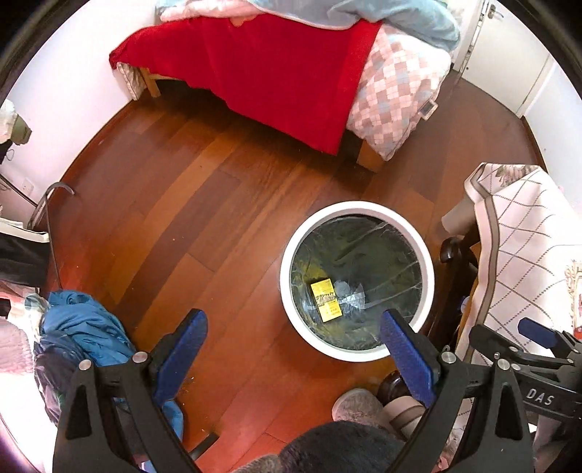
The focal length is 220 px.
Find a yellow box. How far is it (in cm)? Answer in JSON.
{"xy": [326, 300], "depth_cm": 54.5}
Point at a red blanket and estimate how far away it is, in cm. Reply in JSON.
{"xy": [262, 73], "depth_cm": 50.8}
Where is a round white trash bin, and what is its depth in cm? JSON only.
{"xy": [291, 262], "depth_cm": 32.5}
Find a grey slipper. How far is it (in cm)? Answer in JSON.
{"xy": [358, 408], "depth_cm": 41.5}
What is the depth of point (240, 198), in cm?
69.5
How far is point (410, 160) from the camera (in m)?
0.753
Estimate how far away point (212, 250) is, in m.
0.637
